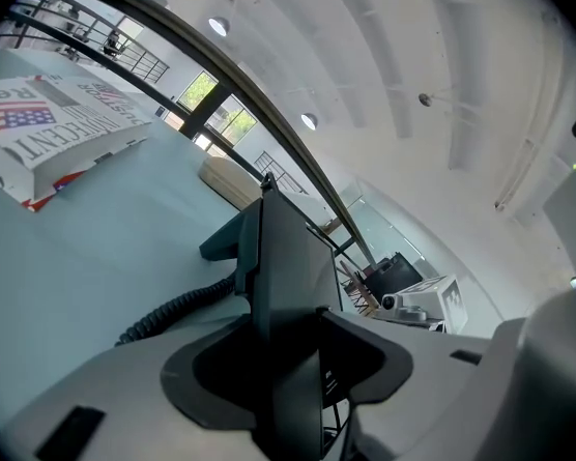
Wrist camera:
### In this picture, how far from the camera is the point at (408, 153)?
290.2 centimetres

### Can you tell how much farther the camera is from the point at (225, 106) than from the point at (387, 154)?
152.4 centimetres

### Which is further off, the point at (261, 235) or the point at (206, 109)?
the point at (206, 109)

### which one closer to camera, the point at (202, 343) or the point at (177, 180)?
the point at (202, 343)

